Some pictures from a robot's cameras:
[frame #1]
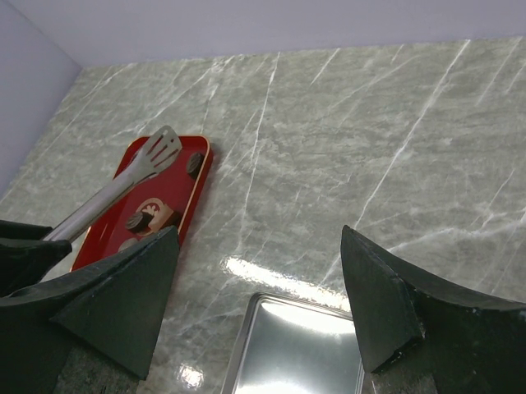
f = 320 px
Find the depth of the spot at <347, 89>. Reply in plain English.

Depth: 39.3 centimeters.

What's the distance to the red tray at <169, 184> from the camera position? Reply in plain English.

It's 45.7 centimeters away.

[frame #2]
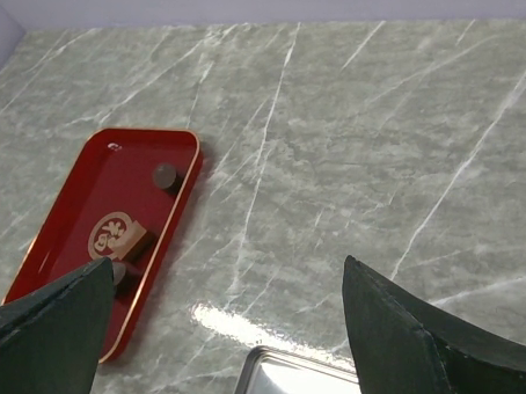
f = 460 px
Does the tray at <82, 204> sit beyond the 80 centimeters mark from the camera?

No

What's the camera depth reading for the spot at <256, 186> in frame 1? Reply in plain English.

38.9 centimeters, roughly.

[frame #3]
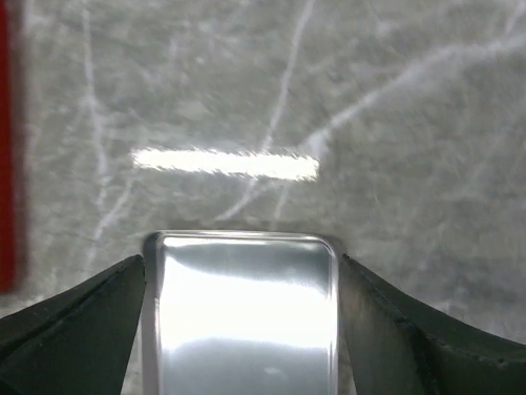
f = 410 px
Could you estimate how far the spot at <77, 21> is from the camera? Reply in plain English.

The camera is 27.4 centimeters from the spot at <77, 21>.

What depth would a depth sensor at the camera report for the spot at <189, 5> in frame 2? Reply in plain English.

About 55.9 centimeters from the camera.

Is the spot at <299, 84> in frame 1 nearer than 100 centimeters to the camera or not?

Yes

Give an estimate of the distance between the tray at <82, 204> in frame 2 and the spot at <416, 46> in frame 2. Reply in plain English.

roughly 37.7 centimeters

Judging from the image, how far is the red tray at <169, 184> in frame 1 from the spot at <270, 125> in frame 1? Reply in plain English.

Around 16.6 centimeters.

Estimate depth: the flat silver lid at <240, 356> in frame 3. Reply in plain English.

23.9 centimeters or so.

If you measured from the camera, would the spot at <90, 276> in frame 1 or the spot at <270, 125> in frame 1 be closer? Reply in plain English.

the spot at <90, 276> in frame 1

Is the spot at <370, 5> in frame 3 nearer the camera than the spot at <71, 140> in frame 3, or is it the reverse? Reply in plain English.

The spot at <370, 5> in frame 3.

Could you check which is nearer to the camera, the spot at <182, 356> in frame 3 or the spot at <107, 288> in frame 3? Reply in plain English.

The spot at <107, 288> in frame 3 is closer.

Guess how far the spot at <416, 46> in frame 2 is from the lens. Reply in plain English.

Around 42.1 centimeters.

